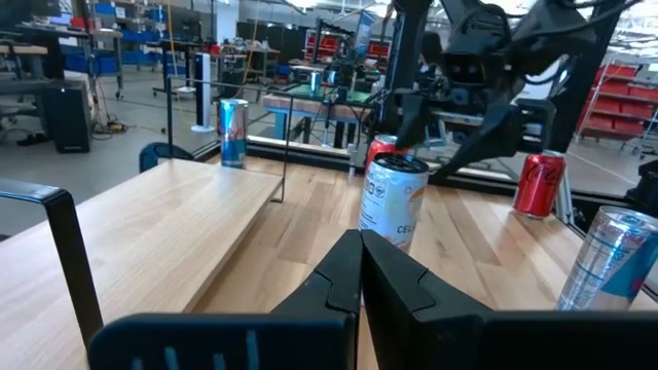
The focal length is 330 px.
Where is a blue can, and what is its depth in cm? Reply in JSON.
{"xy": [233, 107], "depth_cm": 64.5}
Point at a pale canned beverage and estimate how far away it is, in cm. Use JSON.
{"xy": [618, 255], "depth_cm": 30.2}
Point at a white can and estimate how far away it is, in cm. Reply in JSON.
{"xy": [398, 173], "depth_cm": 31.2}
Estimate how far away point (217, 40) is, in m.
4.111
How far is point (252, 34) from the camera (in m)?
4.164
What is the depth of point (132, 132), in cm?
394.6
